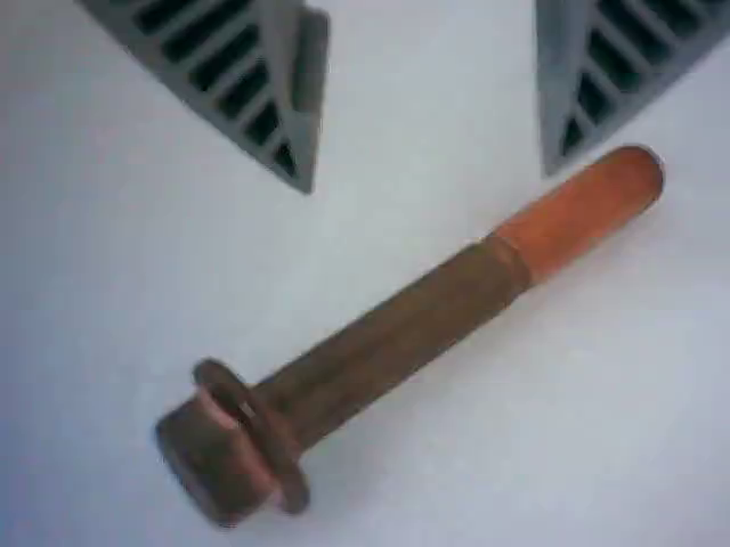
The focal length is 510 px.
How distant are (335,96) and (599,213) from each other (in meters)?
0.082

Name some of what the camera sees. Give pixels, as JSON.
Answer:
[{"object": "copper-brown bolt", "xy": [399, 341]}]

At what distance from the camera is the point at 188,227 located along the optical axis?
0.565 ft

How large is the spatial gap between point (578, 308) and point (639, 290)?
0.81 inches

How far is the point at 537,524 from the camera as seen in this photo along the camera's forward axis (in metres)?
0.214

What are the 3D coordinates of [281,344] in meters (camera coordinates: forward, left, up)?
(0.190, 0.031, -0.027)

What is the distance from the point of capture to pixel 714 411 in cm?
19.4

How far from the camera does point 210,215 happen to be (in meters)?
0.171

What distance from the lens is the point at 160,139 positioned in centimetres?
16.1

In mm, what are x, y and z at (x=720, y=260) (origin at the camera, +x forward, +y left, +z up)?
(171, -118, 4)

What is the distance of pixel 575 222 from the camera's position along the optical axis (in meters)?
0.136

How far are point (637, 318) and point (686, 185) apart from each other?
4.8cm

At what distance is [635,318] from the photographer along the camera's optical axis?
182 millimetres

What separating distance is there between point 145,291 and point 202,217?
0.120 feet

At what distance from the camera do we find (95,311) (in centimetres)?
18.7
